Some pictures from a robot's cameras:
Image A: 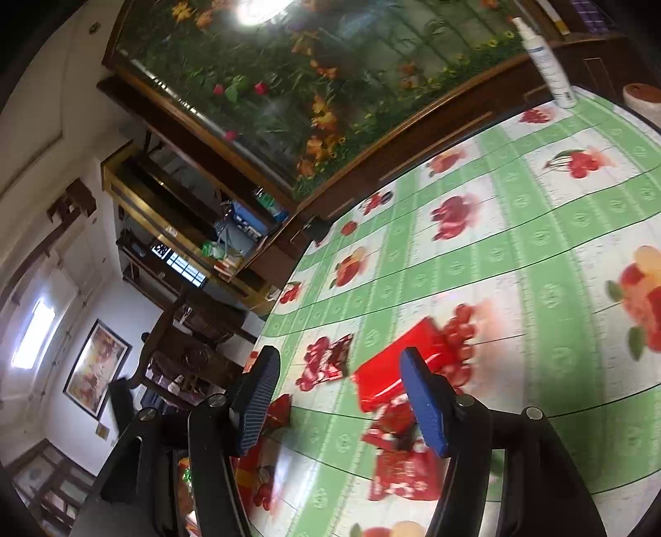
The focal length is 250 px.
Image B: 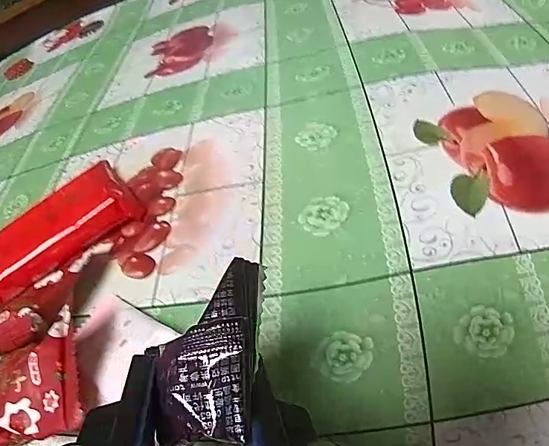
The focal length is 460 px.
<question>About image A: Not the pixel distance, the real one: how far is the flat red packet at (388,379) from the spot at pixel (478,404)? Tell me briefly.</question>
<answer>Looks like 151 mm.</answer>
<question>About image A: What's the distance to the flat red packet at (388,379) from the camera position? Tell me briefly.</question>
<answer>Maybe 214 mm.</answer>
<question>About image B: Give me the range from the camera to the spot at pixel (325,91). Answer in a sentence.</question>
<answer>It's roughly 270 mm from the lens.</answer>
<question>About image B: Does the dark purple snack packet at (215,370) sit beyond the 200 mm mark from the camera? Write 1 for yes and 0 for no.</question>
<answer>0</answer>
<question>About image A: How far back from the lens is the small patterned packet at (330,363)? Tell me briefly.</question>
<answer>About 298 mm.</answer>
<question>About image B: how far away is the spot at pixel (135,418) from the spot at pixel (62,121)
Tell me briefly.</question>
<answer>Estimated: 326 mm.</answer>
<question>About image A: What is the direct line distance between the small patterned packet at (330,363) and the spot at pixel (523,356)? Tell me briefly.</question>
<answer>Around 215 mm.</answer>
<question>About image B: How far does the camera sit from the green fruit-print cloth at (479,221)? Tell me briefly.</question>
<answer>Roughly 177 mm from the viewpoint.</answer>
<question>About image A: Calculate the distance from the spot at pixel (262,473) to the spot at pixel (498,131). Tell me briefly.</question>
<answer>About 671 mm, straight-line.</answer>
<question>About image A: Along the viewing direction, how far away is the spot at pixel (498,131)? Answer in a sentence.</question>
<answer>The depth is 333 mm.</answer>
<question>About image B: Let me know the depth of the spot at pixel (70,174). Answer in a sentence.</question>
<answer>Its depth is about 282 mm.</answer>
